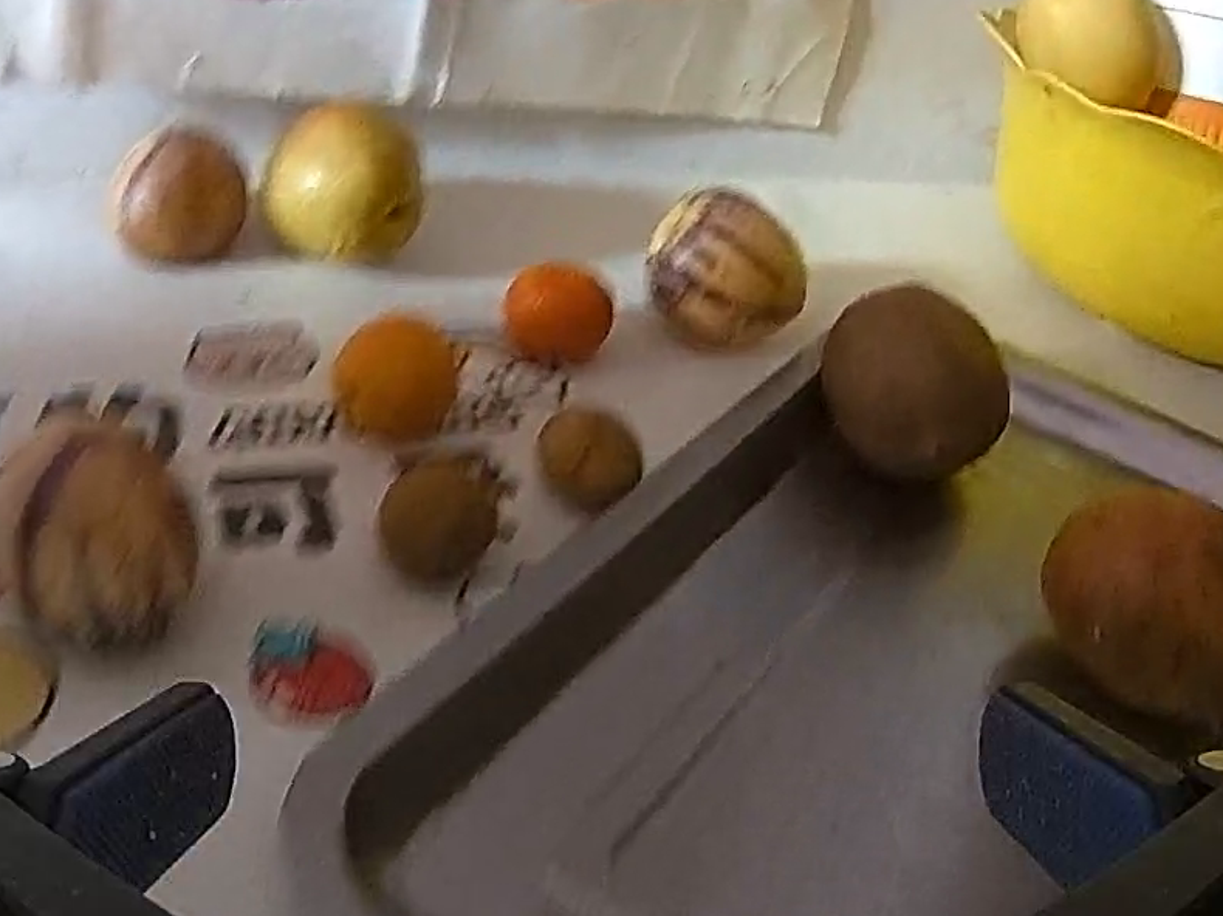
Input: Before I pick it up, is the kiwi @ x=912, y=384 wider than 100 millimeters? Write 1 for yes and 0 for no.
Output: 0
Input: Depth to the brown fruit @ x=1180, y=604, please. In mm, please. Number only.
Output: 239
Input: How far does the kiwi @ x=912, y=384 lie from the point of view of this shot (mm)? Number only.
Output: 314
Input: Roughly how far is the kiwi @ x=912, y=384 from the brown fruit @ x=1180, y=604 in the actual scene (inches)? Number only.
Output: 4.0
